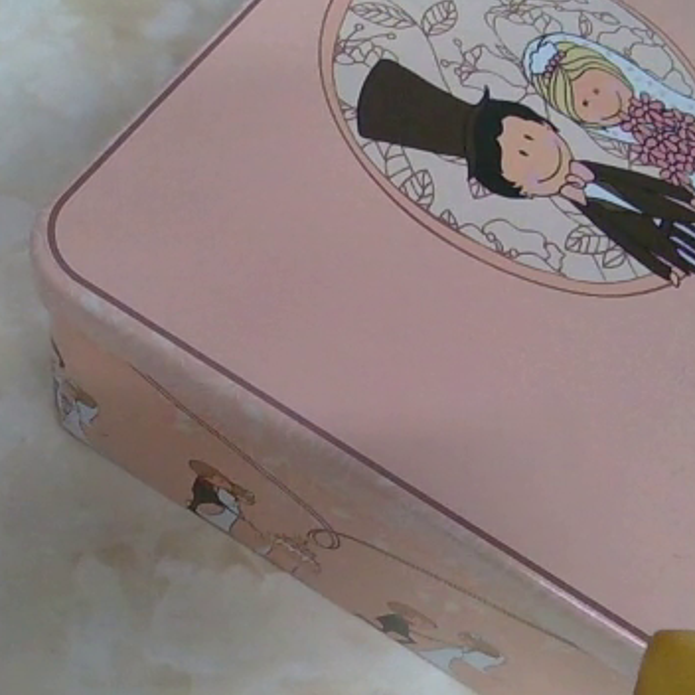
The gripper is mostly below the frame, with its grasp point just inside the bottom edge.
Describe the move, relative to the hand, that would put the fingertips at the pink tin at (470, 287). I need it in millimetres. Answer: right 48, up 16 and forward 94
